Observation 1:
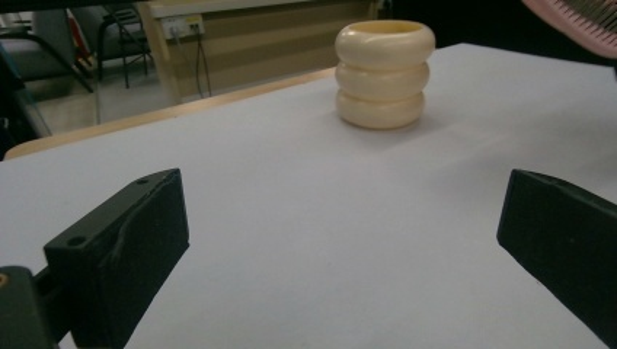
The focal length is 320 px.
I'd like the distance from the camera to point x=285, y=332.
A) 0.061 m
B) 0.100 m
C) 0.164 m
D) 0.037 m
C
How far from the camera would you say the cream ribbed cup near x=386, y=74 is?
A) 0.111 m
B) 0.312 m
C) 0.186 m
B
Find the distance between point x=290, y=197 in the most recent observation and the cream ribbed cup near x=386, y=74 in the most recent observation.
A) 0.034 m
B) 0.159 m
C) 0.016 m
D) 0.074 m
B
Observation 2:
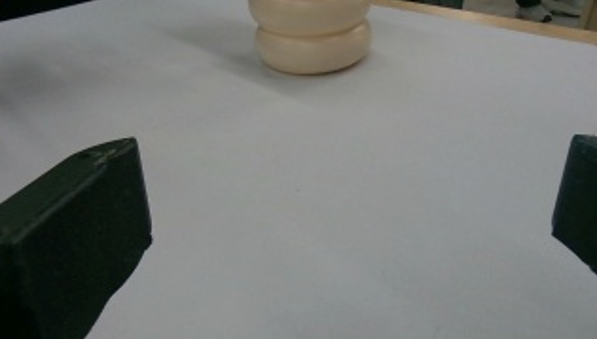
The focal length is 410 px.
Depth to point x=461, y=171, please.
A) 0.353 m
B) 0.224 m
B
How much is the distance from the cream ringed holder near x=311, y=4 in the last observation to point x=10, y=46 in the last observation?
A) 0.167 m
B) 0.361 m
B
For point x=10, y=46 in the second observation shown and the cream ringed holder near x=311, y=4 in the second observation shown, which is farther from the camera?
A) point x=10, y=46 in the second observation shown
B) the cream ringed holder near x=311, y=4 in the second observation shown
A
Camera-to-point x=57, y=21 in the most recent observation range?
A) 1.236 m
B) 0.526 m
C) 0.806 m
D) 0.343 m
B
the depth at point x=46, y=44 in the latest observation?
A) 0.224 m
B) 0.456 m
B
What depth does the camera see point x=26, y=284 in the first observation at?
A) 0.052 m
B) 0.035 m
A
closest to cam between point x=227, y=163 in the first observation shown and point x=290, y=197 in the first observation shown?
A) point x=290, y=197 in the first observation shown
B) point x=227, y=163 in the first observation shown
A
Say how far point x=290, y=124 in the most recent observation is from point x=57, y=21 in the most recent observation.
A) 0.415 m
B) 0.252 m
A
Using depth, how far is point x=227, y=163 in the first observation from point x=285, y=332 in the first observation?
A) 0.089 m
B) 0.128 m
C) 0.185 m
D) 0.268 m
C
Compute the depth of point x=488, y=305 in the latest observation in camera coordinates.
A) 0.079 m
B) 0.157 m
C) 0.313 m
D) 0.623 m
B
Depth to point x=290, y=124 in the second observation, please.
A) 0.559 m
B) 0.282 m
B
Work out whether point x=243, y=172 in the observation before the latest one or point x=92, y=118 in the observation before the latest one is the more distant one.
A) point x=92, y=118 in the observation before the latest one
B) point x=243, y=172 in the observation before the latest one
A
